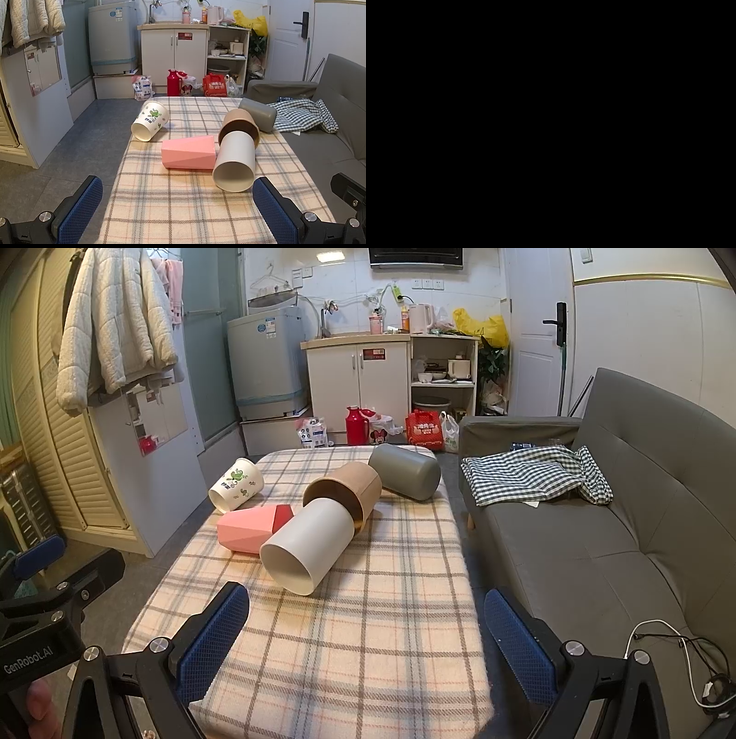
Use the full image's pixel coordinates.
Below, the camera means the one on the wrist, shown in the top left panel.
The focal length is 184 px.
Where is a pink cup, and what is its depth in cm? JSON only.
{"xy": [187, 153], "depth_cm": 31.8}
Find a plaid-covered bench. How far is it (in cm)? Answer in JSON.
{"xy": [184, 235], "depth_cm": 22.8}
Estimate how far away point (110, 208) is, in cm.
26.1
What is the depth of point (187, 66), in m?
1.918
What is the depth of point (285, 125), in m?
0.842
